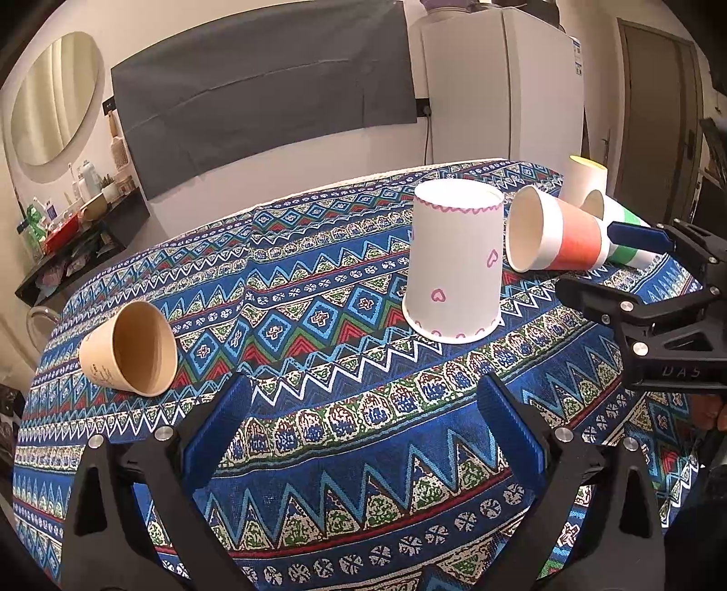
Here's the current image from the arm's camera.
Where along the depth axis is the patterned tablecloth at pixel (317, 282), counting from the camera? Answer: 24.8 centimeters.
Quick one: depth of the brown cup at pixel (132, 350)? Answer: 18.2 centimeters.
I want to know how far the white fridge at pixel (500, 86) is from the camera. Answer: 62.5 centimeters.
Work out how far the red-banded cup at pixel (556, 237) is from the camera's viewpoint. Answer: 17.7 centimeters.
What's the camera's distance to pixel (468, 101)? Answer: 78.7 centimeters.
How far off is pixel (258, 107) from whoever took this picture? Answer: 78.7 centimeters.
